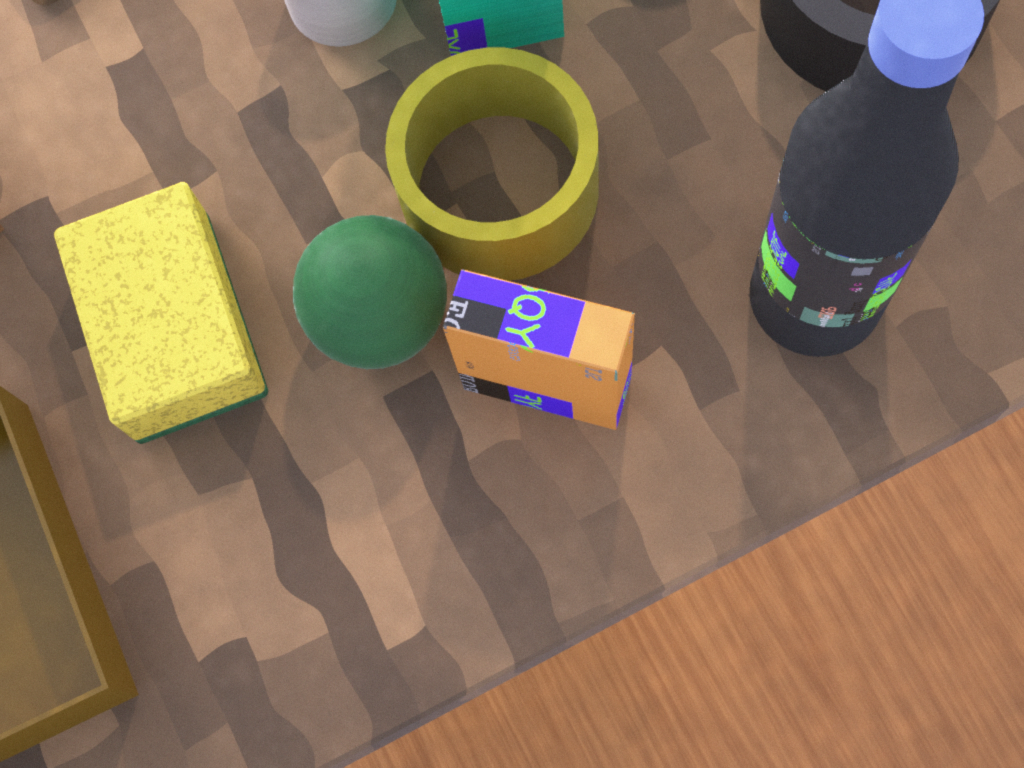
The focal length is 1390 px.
What's the grasp width for the sponge @ (159, 314)? Tell me briefly.
Answer: The sponge @ (159, 314) measures 6.7 centimetres across.
Let me know the length of the sponge @ (159, 314). Tell me briefly.
Answer: Measured end to end, the sponge @ (159, 314) is approximately 10.3 centimetres.
How far is the box @ (541, 348) from where the picture was taken? Tell me briefly.
Answer: The camera is separated from the box @ (541, 348) by 53.5 centimetres.
